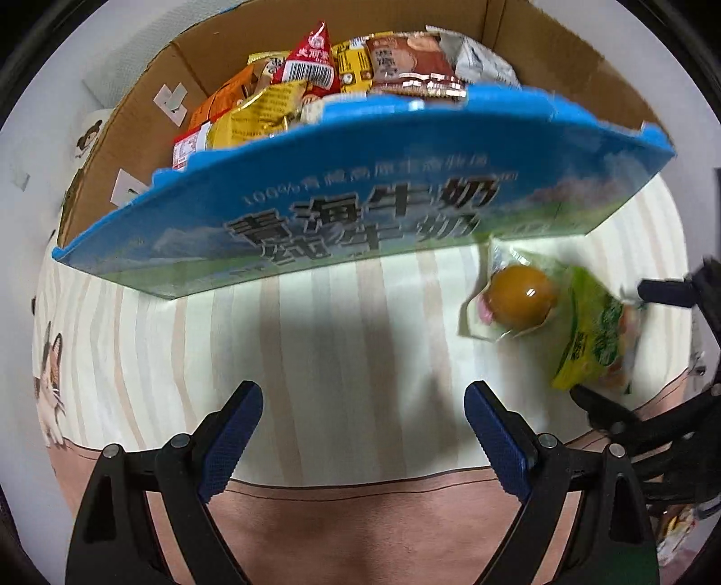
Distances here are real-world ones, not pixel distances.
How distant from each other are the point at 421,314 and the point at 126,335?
0.23m

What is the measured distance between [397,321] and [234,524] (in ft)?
0.61

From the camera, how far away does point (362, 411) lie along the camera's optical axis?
0.14m

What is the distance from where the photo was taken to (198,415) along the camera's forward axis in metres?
0.15

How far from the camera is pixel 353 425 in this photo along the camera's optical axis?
145 mm

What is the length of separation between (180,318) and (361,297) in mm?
127

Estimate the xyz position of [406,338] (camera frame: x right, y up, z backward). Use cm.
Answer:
(2.3, -1.4, -14.9)

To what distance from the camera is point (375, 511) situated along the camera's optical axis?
0.14m

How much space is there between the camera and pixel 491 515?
127 millimetres

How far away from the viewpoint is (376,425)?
0.14 meters

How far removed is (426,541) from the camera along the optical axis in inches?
5.14

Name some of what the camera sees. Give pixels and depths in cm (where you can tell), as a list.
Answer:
- cardboard box (343,225)
- orange ball-shaped snack (521,295): 12.8 cm
- bedspread (361,342): 15.0 cm

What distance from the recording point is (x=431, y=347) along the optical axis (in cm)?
14.7

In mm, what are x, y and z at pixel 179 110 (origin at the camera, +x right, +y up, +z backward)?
(-176, 194, -166)

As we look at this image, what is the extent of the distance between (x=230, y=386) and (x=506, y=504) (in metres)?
0.19
